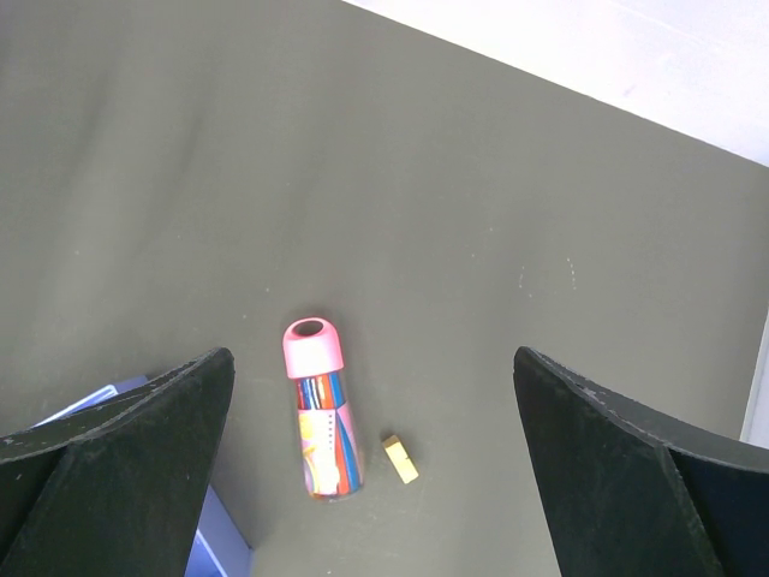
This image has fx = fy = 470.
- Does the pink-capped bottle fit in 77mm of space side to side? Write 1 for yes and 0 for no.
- 1
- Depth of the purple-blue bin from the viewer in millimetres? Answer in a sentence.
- The camera is 310mm from the purple-blue bin.
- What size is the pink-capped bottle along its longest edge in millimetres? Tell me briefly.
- close to 133mm
